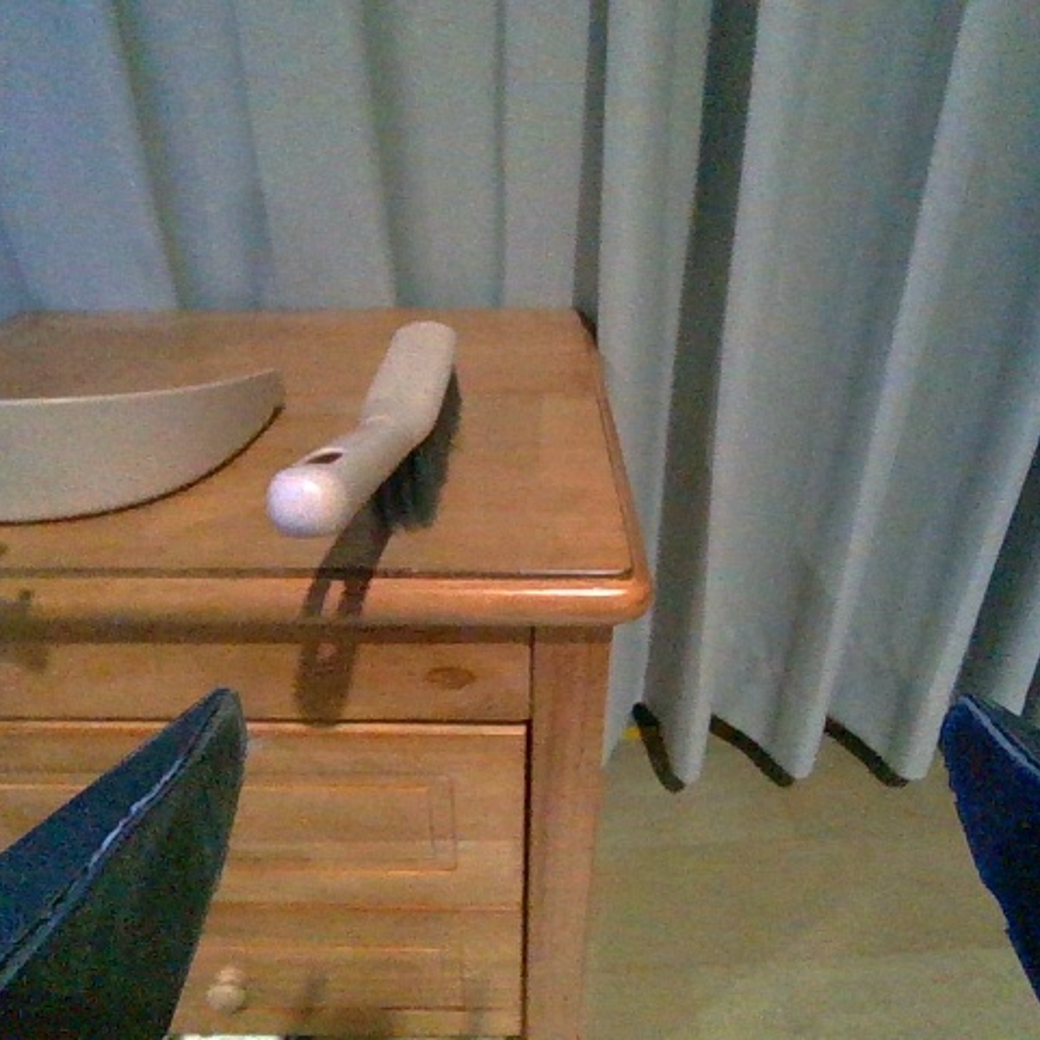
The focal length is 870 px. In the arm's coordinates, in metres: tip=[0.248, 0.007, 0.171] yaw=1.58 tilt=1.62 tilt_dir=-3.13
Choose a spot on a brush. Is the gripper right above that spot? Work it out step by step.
Brush: pixel (369, 423)
Going straight down, the gripper lands: below the image
Gap right in the image ≈ -0.073 m
Gap up in the image ≈ 0.261 m
Image right, in the arm's axes = (cos(yaw), sin(yaw)) = (cos(1.58), sin(1.58)) = (-0.009, 1.000)
Image up, in the arm's axes = (-sin(yaw), cos(yaw)) = (-1.000, -0.009)
Move = gap right × image right + gap up × image up = -0.073 × (-0.009, 1.000) + 0.261 × (-1.000, -0.009) = (-0.260, -0.075) m
New position = tip + move = (0.248, 0.007) + (-0.260, -0.075) = (-0.012, -0.068) m
Length of the move = √((-0.260)² + (-0.075)²) = 0.271 m
Lined up (within 0.02 m)? 0.271 ≥ 0.02, so no
